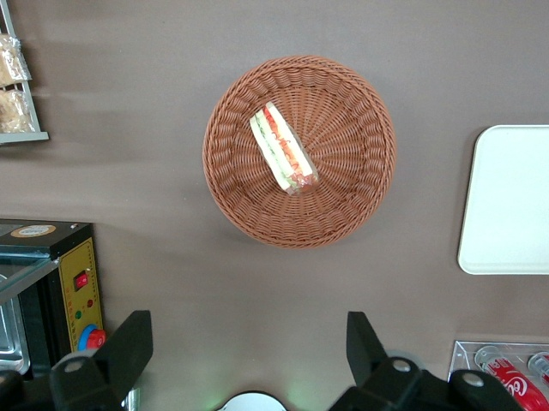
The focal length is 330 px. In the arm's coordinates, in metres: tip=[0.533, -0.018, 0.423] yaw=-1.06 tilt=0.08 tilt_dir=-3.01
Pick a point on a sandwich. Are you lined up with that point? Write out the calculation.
Sandwich: pixel (283, 148)
Where the gripper would land: (275, 182)
Gap right in the image ~ 0.014 m
Gap up in the image ~ 0.061 m
Image right, in the arm's axes = (cos(yaw), sin(yaw)) = (cos(-1.06), sin(-1.06)) = (0.489, -0.872)
Image up, in the arm's axes = (-sin(yaw), cos(yaw)) = (0.872, 0.489)
Move = gap right * image right + gap up * image up = 0.014 * (0.489, -0.872) + 0.061 * (0.872, 0.489) = (0.060, 0.018) m
Target = tip + move = (0.533, -0.018) + (0.060, 0.018) = (0.593, 0.000) m
Length of the move = sqrt(0.060**2 + 0.018**2) = 0.063 m
Lined up (within 0.02 m)? 0.063 >= 0.02, so no
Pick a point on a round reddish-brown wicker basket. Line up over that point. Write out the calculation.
Round reddish-brown wicker basket: pixel (343, 206)
Where the gripper would land: (275, 182)
Gap right in the image ~ 0.113 m
Gap up in the image ~ -0.042 m
Image right, in the arm's axes = (cos(yaw), sin(yaw)) = (cos(-1.06), sin(-1.06)) = (0.489, -0.872)
Image up, in the arm's axes = (-sin(yaw), cos(yaw)) = (0.872, 0.489)
Move = gap right * image right + gap up * image up = 0.113 * (0.489, -0.872) + (-0.042) * (0.872, 0.489) = (0.019, -0.119) m
Target = tip + move = (0.533, -0.018) + (0.019, -0.119) = (0.552, -0.137) m
Length of the move = sqrt(0.019**2 + (-0.119)**2) = 0.121 m
Lined up already (within 0.02 m)? 0.121 >= 0.02, so no
